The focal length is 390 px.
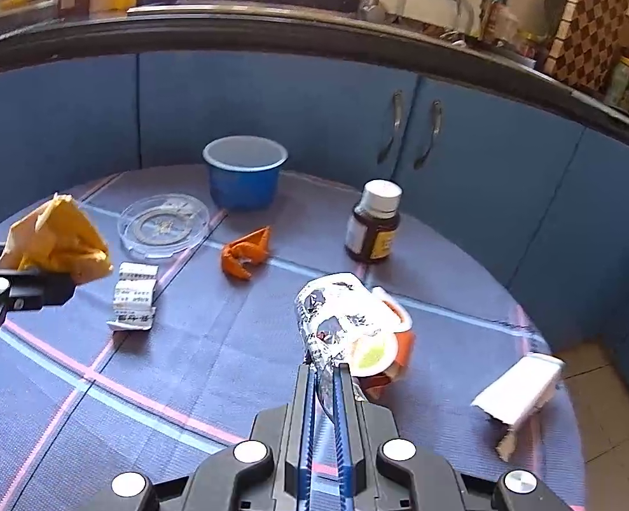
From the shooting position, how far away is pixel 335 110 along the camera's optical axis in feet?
1.648

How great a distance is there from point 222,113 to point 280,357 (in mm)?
345

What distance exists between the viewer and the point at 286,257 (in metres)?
0.349

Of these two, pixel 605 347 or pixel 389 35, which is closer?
pixel 389 35

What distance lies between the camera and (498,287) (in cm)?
36.1

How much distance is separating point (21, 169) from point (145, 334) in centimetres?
39.3

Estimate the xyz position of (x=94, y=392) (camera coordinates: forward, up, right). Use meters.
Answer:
(0.213, -0.087, -0.144)

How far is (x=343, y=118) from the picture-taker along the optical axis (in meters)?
0.512

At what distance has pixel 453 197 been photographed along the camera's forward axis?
633 mm

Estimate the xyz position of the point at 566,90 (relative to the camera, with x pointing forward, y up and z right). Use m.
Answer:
(0.547, 0.301, 0.445)

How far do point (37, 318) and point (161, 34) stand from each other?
347 millimetres

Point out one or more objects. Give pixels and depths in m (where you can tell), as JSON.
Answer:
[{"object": "brown medicine bottle", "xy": [376, 230], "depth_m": 0.336}, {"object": "white carton", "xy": [519, 392], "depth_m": 0.226}, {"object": "white blister pack", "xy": [135, 296], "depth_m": 0.263}, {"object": "orange scrap", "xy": [247, 255], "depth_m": 0.327}, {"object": "blue bowl", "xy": [247, 169]}, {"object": "crumpled silver foil wrapper", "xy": [334, 319]}]

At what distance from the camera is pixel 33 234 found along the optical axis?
0.499 feet

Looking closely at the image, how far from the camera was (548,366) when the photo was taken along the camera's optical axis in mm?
243

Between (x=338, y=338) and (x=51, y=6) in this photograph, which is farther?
(x=51, y=6)

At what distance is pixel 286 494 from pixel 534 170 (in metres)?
0.725

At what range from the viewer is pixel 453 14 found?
32.57 inches

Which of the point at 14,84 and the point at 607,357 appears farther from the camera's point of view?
the point at 607,357
